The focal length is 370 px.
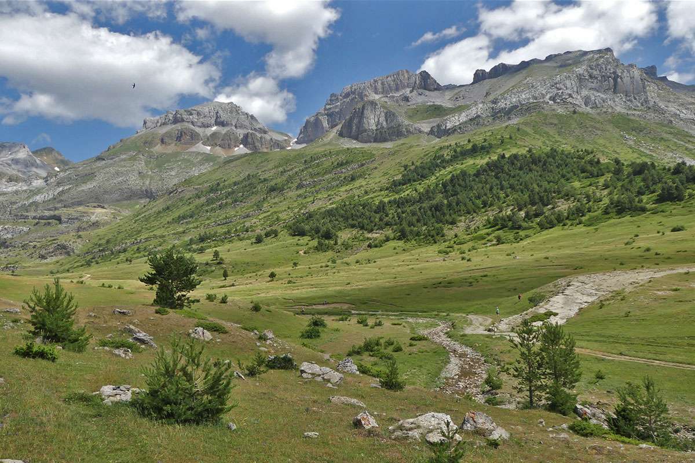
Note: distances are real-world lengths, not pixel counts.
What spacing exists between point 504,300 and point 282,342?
172 feet

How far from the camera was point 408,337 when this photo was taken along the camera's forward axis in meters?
61.2

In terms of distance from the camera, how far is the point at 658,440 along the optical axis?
23.8 metres

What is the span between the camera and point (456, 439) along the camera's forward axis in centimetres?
1919

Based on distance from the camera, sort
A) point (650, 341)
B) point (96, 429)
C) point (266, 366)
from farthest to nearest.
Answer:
point (650, 341)
point (266, 366)
point (96, 429)

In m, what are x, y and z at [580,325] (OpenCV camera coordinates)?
(35.45, 14.35, 55.97)

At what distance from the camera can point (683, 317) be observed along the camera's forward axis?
4859 centimetres

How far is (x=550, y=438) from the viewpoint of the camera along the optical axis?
2291cm

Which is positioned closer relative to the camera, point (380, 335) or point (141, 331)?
point (141, 331)

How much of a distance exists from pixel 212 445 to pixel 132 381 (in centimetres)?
1118

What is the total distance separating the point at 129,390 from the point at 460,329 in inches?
2210

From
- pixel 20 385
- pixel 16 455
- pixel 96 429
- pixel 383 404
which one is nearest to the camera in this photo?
pixel 16 455

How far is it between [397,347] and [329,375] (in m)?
21.0

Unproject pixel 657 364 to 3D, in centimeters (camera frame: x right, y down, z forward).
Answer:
(3234, 1392, 3828)

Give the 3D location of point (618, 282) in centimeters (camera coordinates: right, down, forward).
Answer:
(5160, 964, 6981)

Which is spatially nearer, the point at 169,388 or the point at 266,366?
the point at 169,388

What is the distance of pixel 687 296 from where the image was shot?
55.2m

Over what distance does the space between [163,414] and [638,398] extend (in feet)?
99.5

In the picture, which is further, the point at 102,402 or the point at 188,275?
the point at 188,275

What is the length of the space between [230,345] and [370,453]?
2686 cm

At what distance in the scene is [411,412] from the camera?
88.0ft

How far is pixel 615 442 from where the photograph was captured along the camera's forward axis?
22344mm

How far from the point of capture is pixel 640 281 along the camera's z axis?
6694cm
